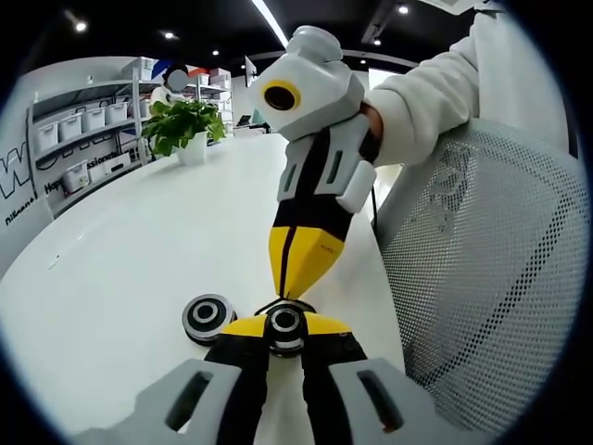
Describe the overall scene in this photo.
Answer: A gripper with yellow fingertips holds a small round part over a white table, while a second yellow-tipped gripper, held by a person in a white sleeve, reaches toward it. Another round part lies nearby. Shelves with white bins stand against the wall in the background, and a grey mesh surface is on the right.
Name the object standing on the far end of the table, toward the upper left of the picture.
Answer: A leafy green potted plant
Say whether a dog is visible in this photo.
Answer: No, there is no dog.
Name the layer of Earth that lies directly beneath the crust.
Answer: The mantle
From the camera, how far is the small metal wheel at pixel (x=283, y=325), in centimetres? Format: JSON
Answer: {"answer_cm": 12.3}
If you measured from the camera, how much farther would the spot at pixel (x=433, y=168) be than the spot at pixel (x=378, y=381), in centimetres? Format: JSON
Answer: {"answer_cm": 14.6}
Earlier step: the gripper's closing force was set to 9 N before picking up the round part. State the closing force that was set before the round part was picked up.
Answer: The closing force was set to 9 N.
